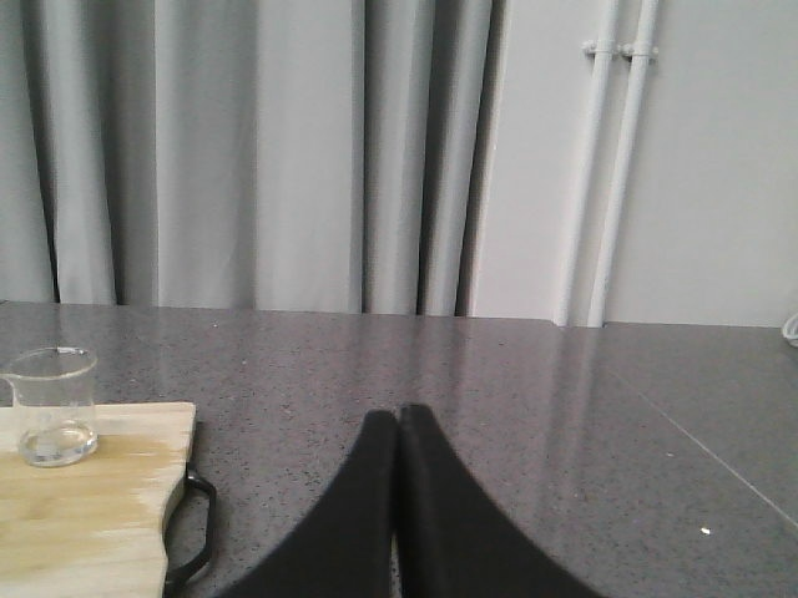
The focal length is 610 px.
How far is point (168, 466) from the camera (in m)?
0.384
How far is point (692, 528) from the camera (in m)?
0.397
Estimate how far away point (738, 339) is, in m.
0.808
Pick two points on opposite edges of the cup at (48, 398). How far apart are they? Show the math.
True size ~ 7.7 cm
Edges: (48, 348), (48, 466)
Size in the image = 466 - 348 = 118 px
